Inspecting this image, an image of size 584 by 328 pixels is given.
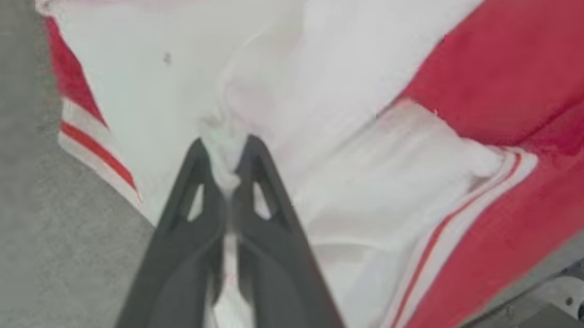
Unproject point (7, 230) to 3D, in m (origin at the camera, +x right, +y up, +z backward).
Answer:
(-0.114, -0.027, -0.207)

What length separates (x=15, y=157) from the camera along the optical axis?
19.9 centimetres

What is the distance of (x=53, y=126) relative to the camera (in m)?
0.20

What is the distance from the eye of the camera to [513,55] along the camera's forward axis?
0.769ft

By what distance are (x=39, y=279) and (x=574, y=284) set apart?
1.649ft

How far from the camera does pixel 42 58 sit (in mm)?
190

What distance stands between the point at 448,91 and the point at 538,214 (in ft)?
0.24

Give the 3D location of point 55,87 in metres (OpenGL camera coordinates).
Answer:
(-0.092, 0.029, -0.194)

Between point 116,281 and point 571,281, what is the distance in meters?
0.47

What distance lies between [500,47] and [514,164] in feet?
0.17

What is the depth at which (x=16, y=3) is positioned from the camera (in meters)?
0.18

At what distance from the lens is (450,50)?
0.23 metres

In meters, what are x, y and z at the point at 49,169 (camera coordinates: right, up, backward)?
(-0.096, -0.003, -0.203)

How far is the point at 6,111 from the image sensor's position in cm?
19.3

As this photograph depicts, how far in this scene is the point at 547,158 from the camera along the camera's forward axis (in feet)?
0.80

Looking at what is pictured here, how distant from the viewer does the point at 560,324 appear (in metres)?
0.52
